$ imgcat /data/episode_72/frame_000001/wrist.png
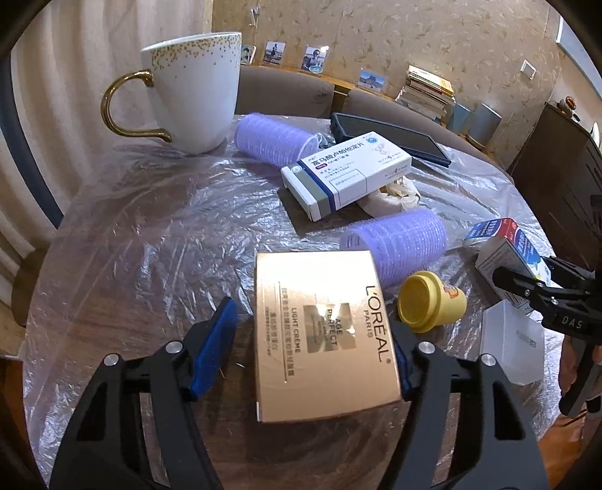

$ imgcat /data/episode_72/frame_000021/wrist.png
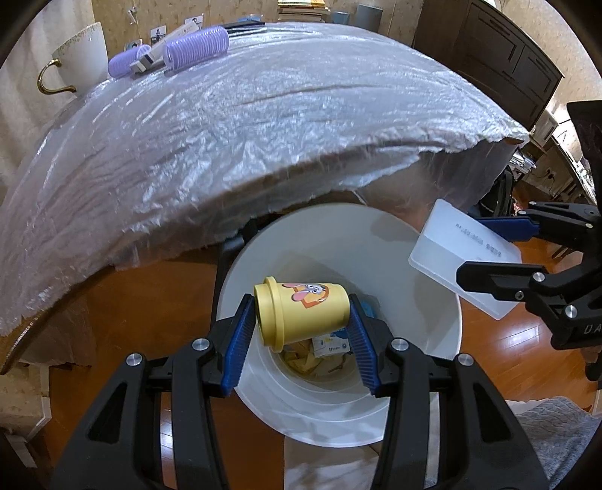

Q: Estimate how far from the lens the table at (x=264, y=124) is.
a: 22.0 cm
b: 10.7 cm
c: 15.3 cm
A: b
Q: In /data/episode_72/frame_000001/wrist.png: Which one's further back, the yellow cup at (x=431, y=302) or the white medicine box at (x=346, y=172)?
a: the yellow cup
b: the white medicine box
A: b
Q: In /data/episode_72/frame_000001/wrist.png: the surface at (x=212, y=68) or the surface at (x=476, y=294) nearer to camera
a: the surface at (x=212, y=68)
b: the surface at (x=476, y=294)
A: a
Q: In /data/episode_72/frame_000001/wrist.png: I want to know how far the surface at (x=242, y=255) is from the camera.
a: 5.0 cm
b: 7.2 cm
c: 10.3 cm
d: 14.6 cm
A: d
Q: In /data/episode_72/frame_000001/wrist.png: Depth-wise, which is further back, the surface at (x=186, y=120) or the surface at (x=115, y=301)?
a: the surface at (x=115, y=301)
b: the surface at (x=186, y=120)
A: b
